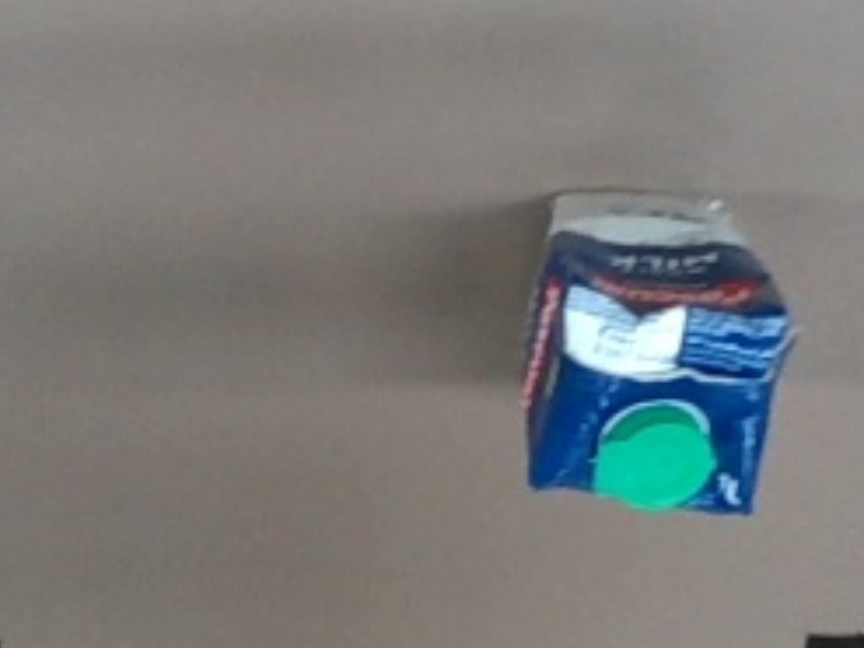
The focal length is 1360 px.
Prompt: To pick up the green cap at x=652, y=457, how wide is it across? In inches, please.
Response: 1.4 in

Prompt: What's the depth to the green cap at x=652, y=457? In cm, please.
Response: 38.9 cm

